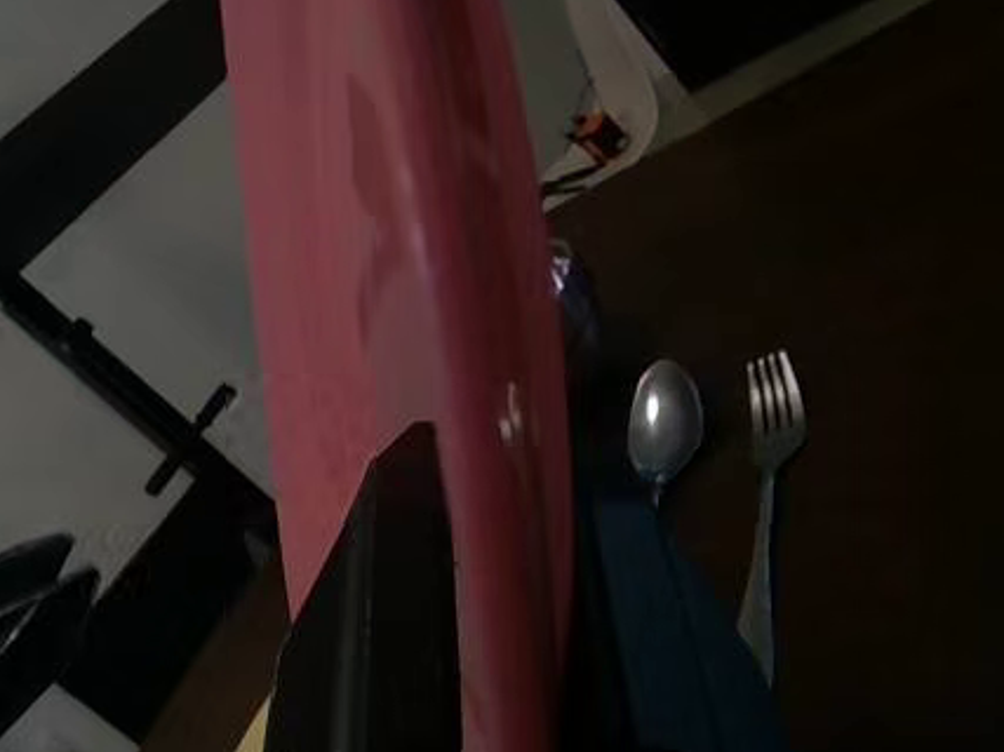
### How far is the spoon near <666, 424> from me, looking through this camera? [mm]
I'd estimate 413 mm.

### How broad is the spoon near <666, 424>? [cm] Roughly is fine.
Close to 3 cm.

